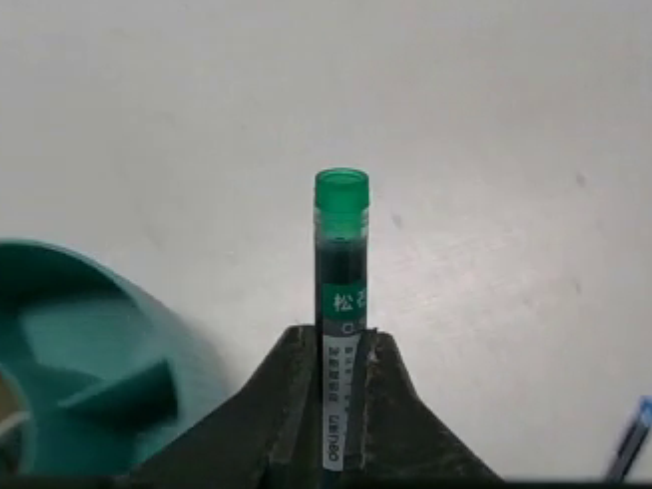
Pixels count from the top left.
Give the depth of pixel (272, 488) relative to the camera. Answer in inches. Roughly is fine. about 3 inches
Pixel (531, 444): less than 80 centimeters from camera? yep
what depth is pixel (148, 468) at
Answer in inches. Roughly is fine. about 3 inches
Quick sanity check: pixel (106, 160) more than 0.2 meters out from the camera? yep
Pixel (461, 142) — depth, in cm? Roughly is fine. about 38 centimeters
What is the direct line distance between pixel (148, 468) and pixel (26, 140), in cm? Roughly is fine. about 36 centimeters
